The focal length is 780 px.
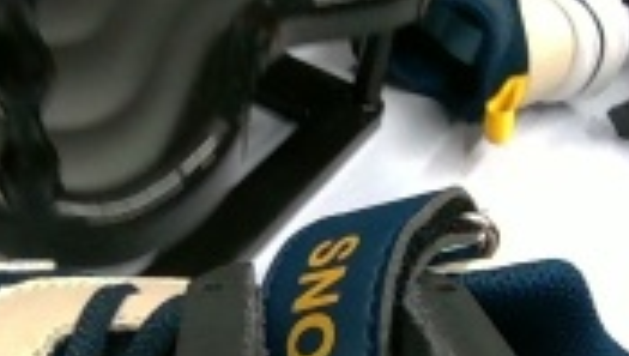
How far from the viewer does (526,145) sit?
0.456 meters

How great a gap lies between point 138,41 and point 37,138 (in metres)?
0.079

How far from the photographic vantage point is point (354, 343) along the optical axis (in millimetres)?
90

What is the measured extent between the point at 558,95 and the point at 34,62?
1.130 ft

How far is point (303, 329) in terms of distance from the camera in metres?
0.096

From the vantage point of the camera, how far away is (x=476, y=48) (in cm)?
43.8

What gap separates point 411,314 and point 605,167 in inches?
15.35

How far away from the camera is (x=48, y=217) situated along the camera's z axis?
194 millimetres

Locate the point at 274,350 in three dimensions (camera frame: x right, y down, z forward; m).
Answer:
(-0.005, 0.022, 0.096)

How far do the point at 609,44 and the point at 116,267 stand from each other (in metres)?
0.331

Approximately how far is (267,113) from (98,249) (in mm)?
238

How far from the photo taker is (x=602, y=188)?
438mm

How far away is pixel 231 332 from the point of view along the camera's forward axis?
89mm

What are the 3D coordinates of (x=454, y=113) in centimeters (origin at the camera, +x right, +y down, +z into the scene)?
(8.0, -3.6, 46.7)

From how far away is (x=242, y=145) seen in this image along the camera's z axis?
9.99 inches

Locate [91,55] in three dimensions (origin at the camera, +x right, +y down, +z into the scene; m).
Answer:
(-0.071, -0.038, 0.248)

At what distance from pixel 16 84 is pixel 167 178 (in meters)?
0.052

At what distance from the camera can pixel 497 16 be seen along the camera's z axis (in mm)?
425
